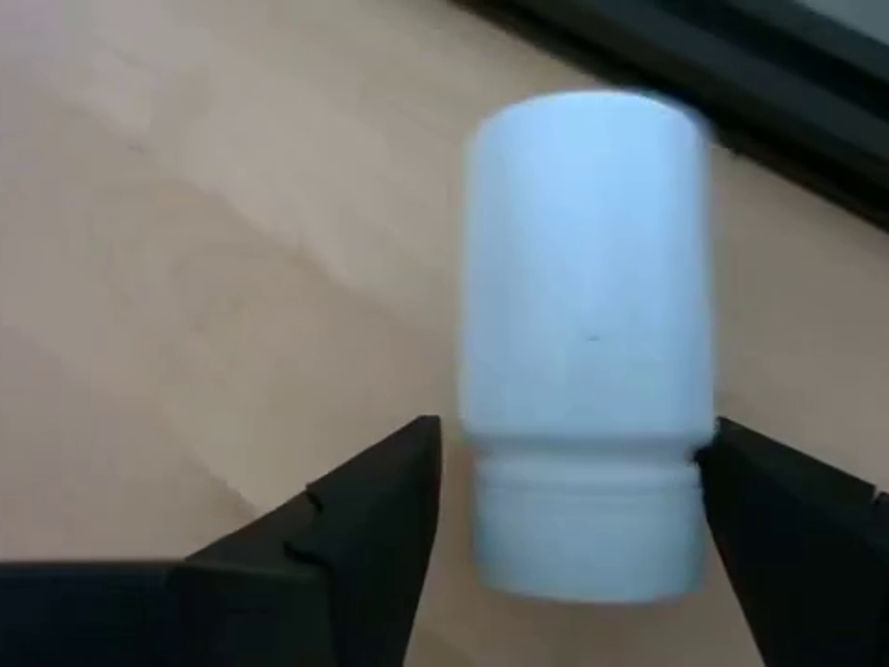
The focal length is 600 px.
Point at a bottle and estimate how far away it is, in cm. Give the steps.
Position in the image: (586, 308)
Endpoints: (587, 91), (587, 601)
Size in the image = 601 - 91 = 510 px
Physical size ~ 7.6 cm
Depth = focal length * physical size / size in the image = 600 * 7.6 / 510 = 8.9 cm
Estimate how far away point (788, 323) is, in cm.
11.4
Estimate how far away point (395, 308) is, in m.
0.12
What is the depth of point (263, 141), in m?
0.13
